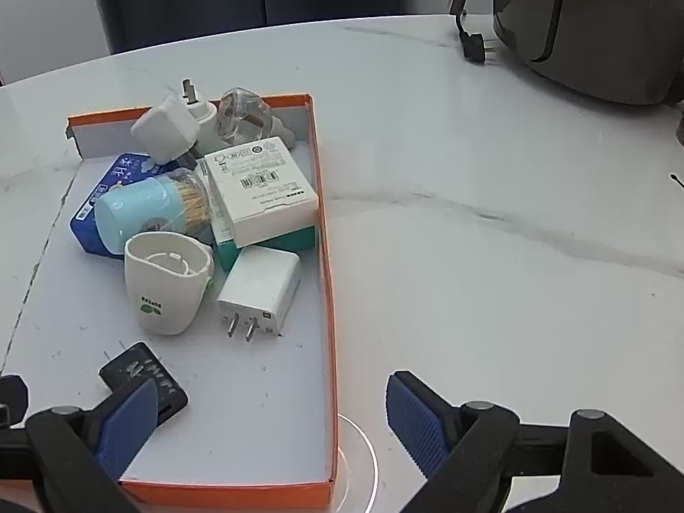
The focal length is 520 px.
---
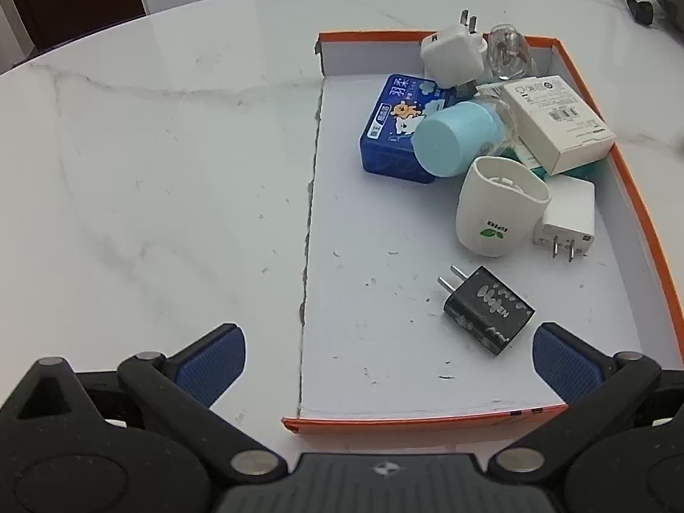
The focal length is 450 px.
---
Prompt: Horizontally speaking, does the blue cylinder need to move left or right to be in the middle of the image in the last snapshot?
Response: left

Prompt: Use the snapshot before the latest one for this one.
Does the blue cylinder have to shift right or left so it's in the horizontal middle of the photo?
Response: right

